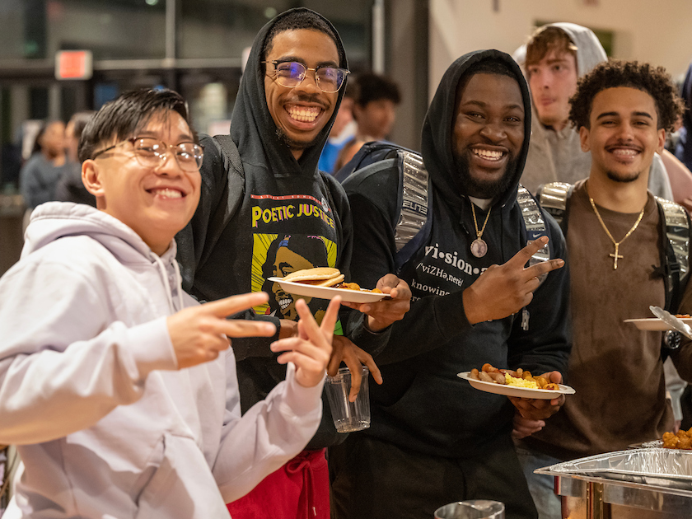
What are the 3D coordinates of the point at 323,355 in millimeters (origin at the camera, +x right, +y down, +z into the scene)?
(-34, 143, 1439)

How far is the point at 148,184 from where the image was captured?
140 cm

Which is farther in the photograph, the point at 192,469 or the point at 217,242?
the point at 217,242

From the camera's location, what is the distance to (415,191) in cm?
223

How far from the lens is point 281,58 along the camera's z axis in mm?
2021

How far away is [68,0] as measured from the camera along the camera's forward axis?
8646mm

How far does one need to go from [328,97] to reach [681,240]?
105 centimetres

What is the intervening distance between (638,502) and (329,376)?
619 mm

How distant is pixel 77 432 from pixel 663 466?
128cm

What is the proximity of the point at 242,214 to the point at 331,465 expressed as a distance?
73 cm

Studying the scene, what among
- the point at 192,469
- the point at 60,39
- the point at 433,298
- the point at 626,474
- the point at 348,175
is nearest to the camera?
the point at 192,469

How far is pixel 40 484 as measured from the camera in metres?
1.32

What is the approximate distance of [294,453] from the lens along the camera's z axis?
1.52m

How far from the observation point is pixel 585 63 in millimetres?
3140

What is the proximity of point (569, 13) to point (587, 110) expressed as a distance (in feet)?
17.2

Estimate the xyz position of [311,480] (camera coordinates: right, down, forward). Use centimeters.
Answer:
(-7, 47, 203)

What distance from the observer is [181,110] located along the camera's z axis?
4.99ft

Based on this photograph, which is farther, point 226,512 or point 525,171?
point 525,171

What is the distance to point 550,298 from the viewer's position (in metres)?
2.35

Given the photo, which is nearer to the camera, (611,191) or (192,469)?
(192,469)

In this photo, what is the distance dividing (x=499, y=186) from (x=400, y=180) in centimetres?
24

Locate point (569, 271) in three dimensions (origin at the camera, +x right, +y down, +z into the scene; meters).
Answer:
(0.58, 0.03, 2.48)

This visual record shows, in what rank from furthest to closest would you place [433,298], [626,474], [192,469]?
1. [433,298]
2. [626,474]
3. [192,469]
